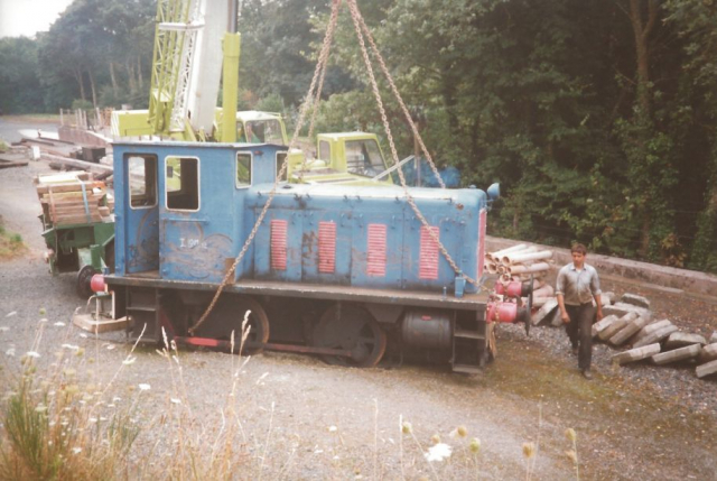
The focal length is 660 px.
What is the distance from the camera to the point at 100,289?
28.5 ft

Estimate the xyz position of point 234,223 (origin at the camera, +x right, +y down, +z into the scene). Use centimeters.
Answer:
(-155, -21, 824)

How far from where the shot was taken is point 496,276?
30.5 feet

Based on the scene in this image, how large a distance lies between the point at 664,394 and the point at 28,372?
710cm

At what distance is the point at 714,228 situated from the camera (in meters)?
13.1

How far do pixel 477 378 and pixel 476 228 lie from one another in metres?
1.87

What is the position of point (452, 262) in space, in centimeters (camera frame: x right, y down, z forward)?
(114, 27, 805)

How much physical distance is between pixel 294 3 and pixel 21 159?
16.4m

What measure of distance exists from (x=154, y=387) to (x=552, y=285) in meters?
8.23

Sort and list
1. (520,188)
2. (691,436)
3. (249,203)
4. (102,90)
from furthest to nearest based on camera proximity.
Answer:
(102,90) → (520,188) → (249,203) → (691,436)

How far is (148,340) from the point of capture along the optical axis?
8.16 meters

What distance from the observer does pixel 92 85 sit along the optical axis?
108ft

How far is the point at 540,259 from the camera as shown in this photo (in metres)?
11.9

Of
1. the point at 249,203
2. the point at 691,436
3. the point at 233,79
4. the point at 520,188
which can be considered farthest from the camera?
the point at 520,188

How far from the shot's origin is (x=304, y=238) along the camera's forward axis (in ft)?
28.0

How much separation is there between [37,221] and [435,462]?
15544mm

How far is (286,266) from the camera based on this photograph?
8.62 meters

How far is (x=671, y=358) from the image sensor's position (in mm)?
8672

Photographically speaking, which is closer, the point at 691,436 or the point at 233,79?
the point at 691,436

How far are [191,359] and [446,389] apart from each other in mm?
3102

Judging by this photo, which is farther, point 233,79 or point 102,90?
point 102,90

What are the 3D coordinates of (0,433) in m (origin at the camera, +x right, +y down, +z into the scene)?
(-2.21, 1.19, 4.06)
